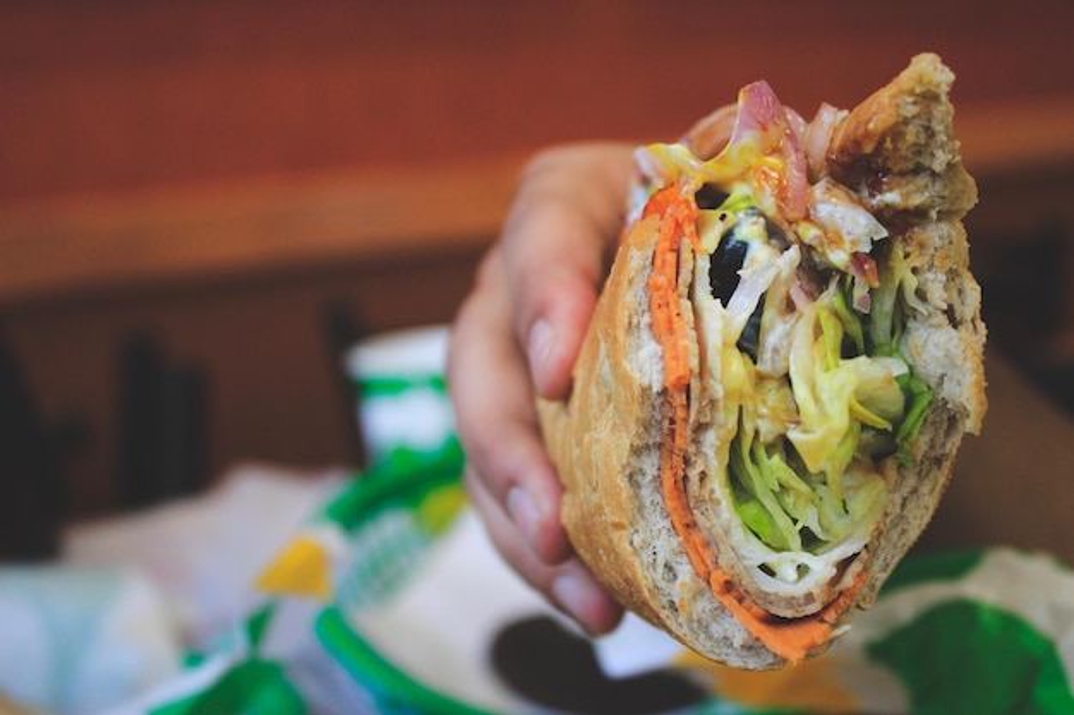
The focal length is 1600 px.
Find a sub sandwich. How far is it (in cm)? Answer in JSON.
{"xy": [776, 367], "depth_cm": 25.4}
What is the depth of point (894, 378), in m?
0.252
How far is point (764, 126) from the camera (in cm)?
25.6
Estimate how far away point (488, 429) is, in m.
0.327
